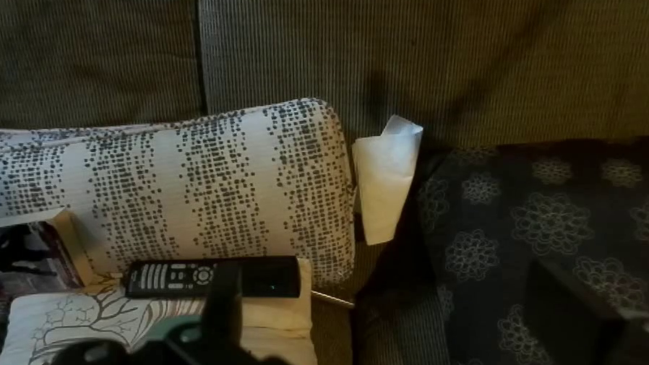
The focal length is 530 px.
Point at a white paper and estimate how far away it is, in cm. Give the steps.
Position in the image: (388, 176)
Opposite edges: (366, 243), (392, 116)
Size in pixels = sqrt((392 - 366)^2 + (243 - 116)^2) = 130 px
Actual size: about 19.7 cm
Depth = focal length * actual size / size in pixels = 530 * 19.7 / 130 = 80.3 cm
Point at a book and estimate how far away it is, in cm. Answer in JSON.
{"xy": [12, 256], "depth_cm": 67.9}
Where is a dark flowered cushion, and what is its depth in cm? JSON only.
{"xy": [551, 225], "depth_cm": 69.3}
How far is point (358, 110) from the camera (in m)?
0.798
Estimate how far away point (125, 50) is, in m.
0.787
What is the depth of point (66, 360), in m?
0.106
